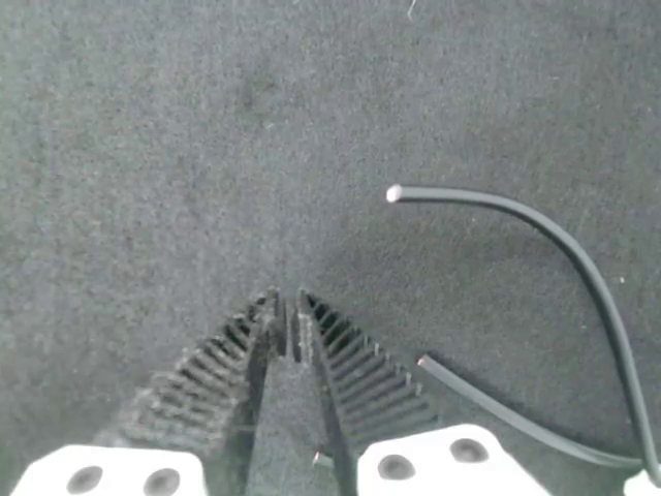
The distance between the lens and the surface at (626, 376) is 14.6 centimeters.
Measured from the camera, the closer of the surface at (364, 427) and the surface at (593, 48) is the surface at (364, 427).
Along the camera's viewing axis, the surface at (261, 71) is 13.6 centimeters out.
